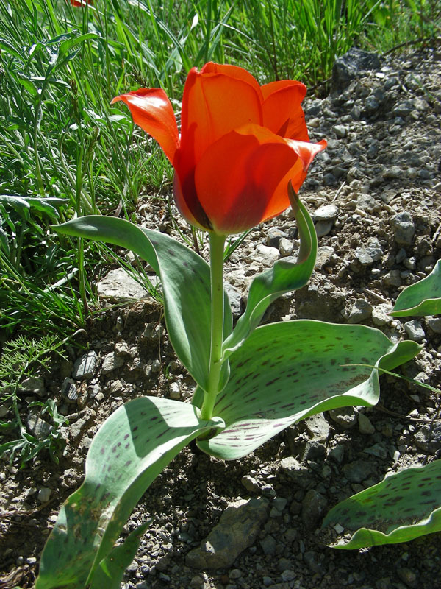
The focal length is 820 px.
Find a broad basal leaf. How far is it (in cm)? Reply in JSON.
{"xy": [298, 379], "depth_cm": 52.7}
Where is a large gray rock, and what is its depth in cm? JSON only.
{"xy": [230, 534], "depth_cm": 51.1}
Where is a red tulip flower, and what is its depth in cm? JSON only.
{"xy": [229, 145], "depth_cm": 40.1}
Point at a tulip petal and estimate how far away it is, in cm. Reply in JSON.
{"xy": [249, 176], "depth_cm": 41.6}
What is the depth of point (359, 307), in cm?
60.7
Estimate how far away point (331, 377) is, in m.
0.523
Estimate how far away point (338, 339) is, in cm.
52.7
